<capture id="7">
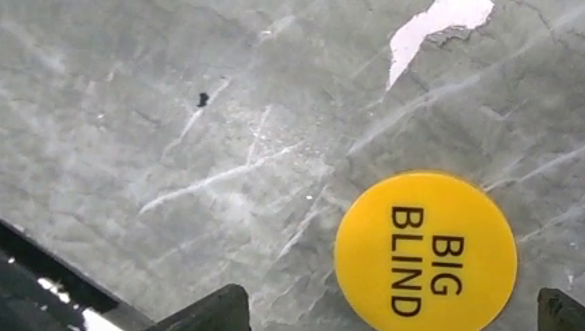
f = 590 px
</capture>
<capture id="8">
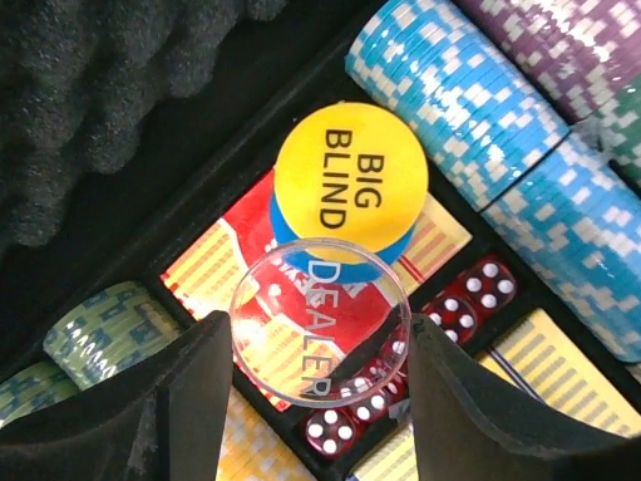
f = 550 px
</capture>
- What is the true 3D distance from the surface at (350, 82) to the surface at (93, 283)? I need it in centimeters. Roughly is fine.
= 11
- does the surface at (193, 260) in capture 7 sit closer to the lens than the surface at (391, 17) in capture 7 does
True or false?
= False.
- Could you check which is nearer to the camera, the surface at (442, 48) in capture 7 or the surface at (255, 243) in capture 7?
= surface at (442, 48) in capture 7
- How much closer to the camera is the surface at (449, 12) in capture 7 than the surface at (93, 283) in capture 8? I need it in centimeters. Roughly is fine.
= 4
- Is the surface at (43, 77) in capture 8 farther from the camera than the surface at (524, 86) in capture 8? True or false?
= False.
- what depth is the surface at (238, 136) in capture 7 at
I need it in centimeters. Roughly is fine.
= 17
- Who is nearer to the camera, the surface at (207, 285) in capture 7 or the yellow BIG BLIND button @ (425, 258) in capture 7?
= yellow BIG BLIND button @ (425, 258) in capture 7
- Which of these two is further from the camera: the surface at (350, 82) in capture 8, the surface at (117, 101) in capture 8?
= surface at (350, 82) in capture 8
